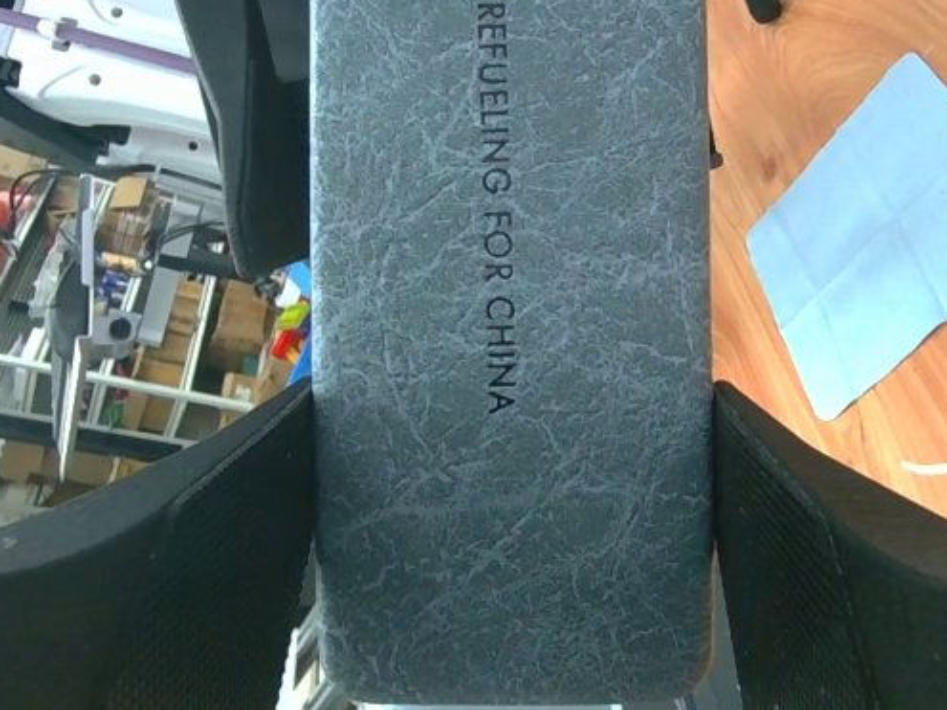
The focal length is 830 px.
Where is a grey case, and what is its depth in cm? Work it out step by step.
Location: (509, 144)
Opposite edges: (312, 268), (708, 268)
Span in the image = 708 - 312 = 396 px
Physical span ≈ 6.2 cm
Depth = focal length · physical span / span in the image = 830 · 6.2 / 396 = 13.0 cm
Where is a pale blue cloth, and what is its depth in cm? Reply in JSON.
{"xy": [911, 217], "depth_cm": 37.6}
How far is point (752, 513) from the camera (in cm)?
10.9
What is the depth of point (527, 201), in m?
0.128
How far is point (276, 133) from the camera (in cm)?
19.8
